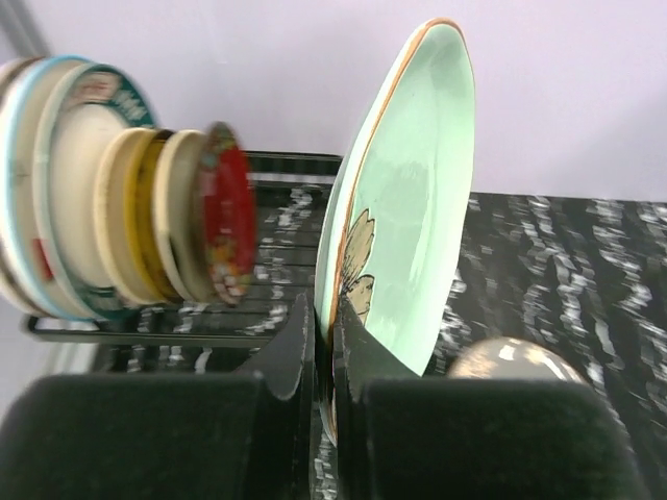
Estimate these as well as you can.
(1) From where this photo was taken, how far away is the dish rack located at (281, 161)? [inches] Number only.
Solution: 27.4
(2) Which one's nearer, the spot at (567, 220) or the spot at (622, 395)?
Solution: spot at (622, 395)
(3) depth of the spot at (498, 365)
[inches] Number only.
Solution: 22.1
